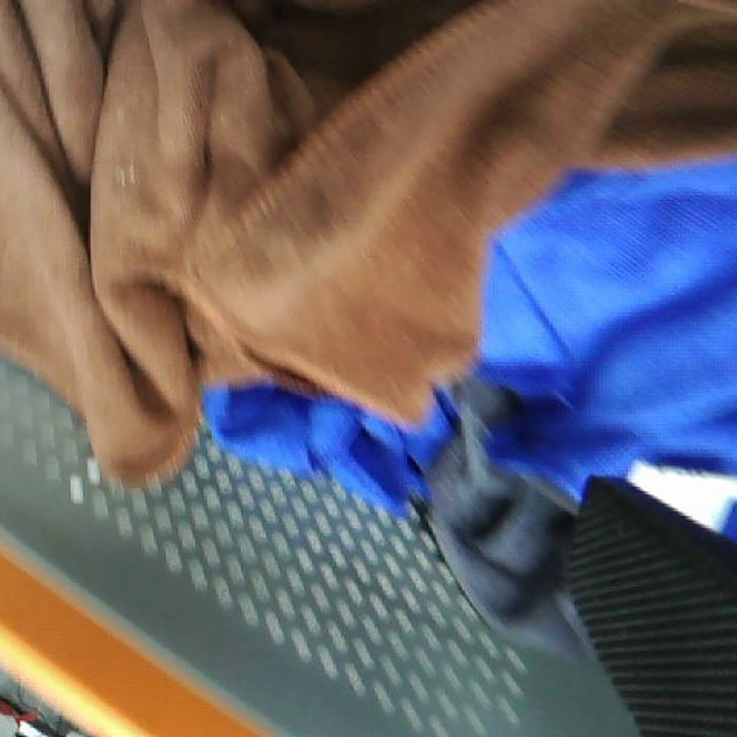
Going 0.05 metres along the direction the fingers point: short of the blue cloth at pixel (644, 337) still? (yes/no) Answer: Yes.
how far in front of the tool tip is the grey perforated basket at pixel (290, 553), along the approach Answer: 13.6 centimetres more.
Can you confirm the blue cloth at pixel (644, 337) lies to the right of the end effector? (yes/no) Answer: Yes.
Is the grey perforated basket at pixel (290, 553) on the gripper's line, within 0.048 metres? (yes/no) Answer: No.
